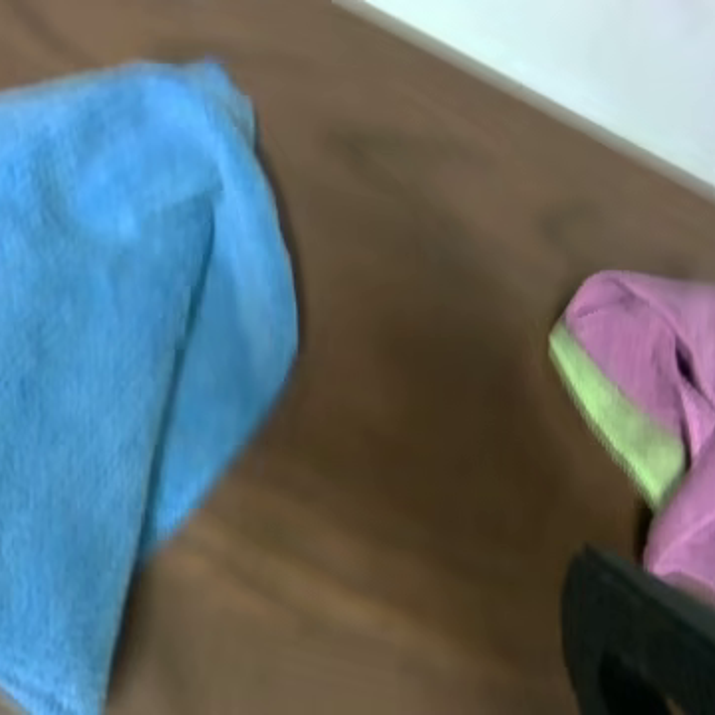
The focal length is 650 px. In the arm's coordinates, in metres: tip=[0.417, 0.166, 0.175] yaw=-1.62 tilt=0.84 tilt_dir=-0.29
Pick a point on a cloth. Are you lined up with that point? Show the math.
Cloth: at (40, 366)
Spot straight below the gripper: (144, 602)
Gap right in the image ≈ -0.050 m
Gap up in the image ≈ 0.089 m
Image right, in the arm's axes = (cos(yaw), sin(yaw)) = (cos(-1.62), sin(-1.62)) = (-0.049, -0.999)
Image up, in the arm's axes = (-sin(yaw), cos(yaw)) = (0.999, -0.049)
Move = gap right * image right + gap up * image up = -0.050 * (-0.049, -0.999) + 0.089 * (0.999, -0.049) = (0.091, 0.046) m
Target = tip + move = (0.417, 0.166) + (0.091, 0.046) = (0.508, 0.212) m
Length of the move = sqrt(0.091^2 + 0.046^2) = 0.102 m
Lined up (within 0.02 m)? 0.102 >= 0.02, so no
